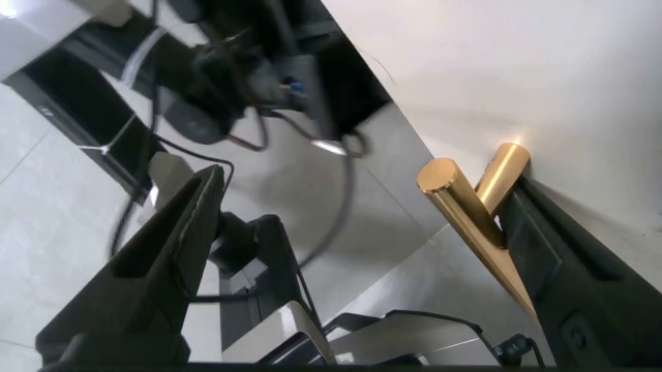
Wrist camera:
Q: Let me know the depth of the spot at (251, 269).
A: 75.4 cm
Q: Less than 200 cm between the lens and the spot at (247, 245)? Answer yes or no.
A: yes
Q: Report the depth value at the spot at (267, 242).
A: 79.4 cm
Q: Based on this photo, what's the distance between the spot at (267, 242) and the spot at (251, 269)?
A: 7.2 cm
